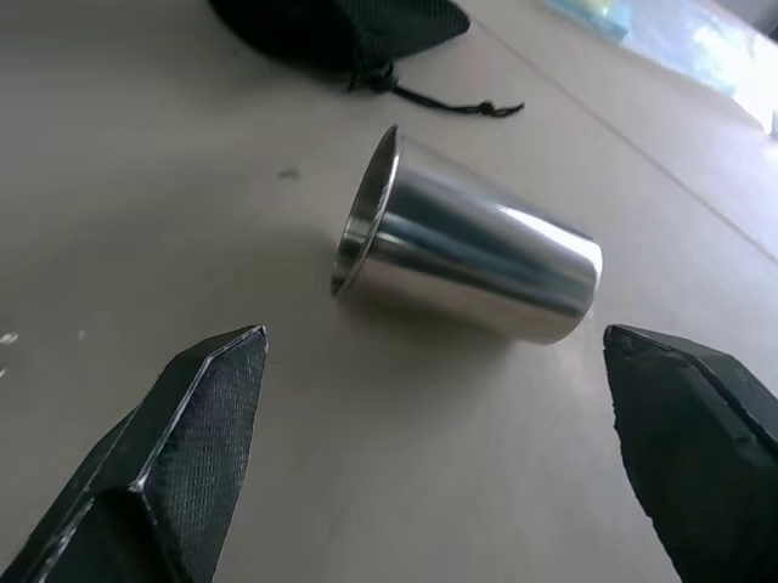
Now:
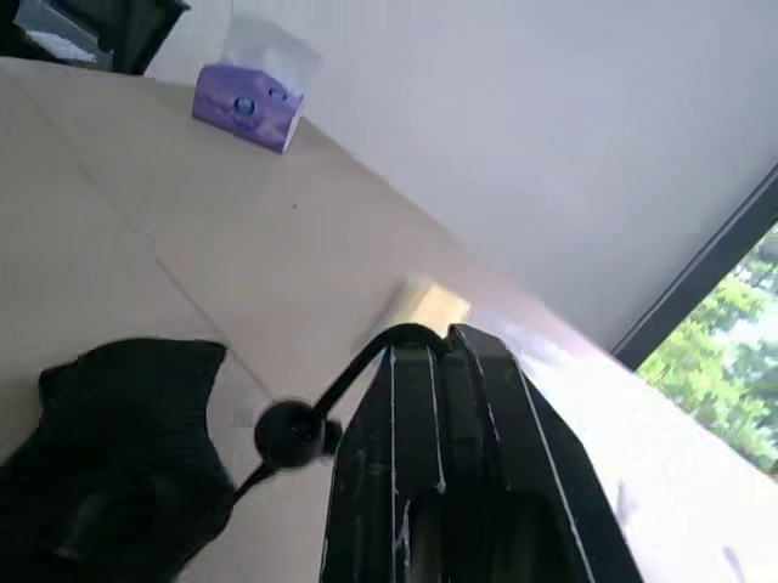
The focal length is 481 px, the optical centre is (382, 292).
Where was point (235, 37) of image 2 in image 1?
out of view
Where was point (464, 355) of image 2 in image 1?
on the gripper
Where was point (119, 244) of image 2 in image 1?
out of view
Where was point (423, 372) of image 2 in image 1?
on the gripper
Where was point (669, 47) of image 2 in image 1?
out of view
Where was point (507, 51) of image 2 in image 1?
out of view
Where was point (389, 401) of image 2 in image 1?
on the gripper
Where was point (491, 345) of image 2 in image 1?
on the gripper
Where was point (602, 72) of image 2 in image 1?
out of view
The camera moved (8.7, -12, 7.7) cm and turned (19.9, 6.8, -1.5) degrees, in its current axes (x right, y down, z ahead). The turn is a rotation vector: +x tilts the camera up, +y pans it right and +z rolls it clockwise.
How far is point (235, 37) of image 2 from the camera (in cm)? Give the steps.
Match in image 1: out of view, so can't triangulate
Depth ≈ 58.3 cm
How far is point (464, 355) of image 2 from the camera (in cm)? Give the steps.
Match in image 1: it moves with the camera, so can't triangulate
Depth ≈ 7.9 cm
